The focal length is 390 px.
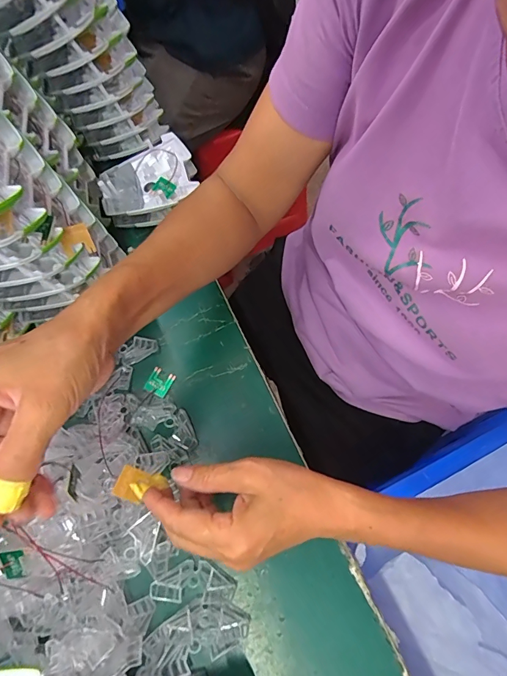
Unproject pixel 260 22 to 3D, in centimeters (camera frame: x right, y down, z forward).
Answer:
(1.3, -57.6, 71.8)

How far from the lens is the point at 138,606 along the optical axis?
0.312 meters

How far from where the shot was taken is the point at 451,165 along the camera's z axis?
0.224 meters

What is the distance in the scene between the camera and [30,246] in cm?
30.4

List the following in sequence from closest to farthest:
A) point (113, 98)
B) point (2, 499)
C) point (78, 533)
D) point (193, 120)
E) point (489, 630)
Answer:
point (2, 499) → point (78, 533) → point (113, 98) → point (489, 630) → point (193, 120)

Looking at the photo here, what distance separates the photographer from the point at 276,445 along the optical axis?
0.371 m

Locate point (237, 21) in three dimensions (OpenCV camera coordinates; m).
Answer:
(-0.029, -0.558, 0.693)

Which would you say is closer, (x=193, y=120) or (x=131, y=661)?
(x=131, y=661)

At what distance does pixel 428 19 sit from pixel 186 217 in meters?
0.207

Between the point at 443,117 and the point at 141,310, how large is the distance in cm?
21.9

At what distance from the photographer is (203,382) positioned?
39.6cm

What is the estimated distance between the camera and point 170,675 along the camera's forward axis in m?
0.294

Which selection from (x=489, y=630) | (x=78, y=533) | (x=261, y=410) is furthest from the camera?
(x=489, y=630)

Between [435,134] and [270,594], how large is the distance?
0.353m

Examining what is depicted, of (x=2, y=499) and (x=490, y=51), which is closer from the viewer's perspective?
(x=490, y=51)

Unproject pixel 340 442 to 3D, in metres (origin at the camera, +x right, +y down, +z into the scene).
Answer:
(0.129, 0.155, 0.581)

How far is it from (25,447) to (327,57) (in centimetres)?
28.9

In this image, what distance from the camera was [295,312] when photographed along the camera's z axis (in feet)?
1.649

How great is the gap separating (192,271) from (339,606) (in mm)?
300

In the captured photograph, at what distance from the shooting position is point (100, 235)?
0.394 meters

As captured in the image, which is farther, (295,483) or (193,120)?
(193,120)

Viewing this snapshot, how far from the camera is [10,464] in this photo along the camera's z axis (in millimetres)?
192

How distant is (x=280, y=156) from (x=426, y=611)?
65.0 centimetres
